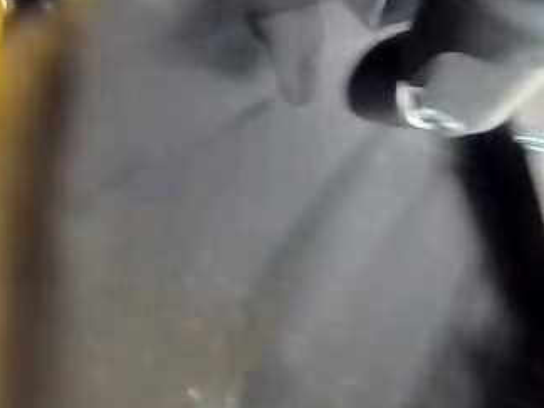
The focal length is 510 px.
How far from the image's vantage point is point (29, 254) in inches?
2.88

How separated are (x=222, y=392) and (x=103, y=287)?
52 mm

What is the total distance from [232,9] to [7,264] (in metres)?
0.064

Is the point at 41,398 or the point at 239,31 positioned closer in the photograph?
the point at 41,398

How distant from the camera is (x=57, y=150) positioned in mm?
78

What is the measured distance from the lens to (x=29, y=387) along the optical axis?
2.82 inches

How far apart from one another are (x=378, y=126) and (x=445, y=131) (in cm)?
4.9

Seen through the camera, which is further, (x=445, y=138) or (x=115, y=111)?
(x=445, y=138)

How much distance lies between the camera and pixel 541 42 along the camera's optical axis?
0.057 m

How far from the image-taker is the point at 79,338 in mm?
82

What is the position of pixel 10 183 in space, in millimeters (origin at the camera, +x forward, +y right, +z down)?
(72, -40, -3)

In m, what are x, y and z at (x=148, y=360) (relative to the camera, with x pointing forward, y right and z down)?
(0.108, -0.026, 0.033)

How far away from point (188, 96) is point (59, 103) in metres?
0.033

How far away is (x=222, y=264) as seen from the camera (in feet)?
0.413

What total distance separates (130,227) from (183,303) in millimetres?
29

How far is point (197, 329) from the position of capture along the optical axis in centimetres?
12.1

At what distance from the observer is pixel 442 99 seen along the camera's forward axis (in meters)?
0.074

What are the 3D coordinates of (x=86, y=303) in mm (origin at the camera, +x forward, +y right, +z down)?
(84, -31, 17)

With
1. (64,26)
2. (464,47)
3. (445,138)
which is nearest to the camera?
(464,47)

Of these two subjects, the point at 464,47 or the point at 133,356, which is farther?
the point at 133,356

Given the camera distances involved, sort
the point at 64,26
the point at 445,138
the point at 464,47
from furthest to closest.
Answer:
the point at 445,138, the point at 64,26, the point at 464,47

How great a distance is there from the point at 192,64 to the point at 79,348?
6.0cm

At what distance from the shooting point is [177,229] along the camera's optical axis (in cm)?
11.4
